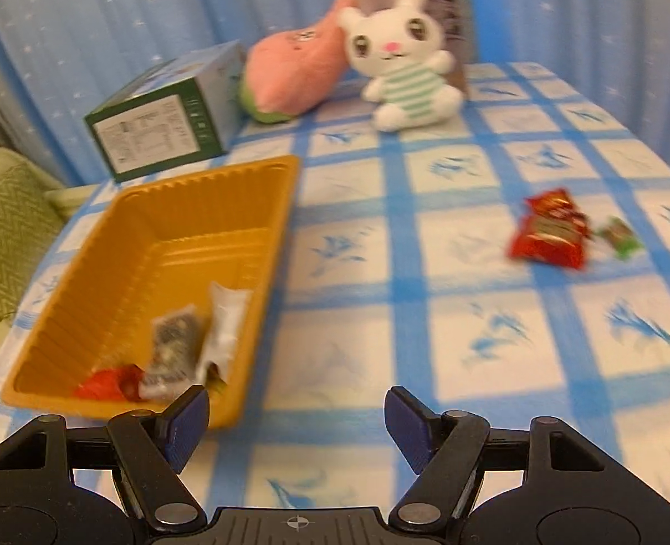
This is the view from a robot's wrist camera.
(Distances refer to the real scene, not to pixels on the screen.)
As the crow flies, the spot at pixel <265, 494> to the spot at pixel <486, 441> is 19 centimeters.
The distance from the camera to the spot at pixel <477, 409> is 24 centimeters.
As the crow flies, the spot at pixel <554, 189> to the spot at pixel <626, 194> is 8 centimeters.
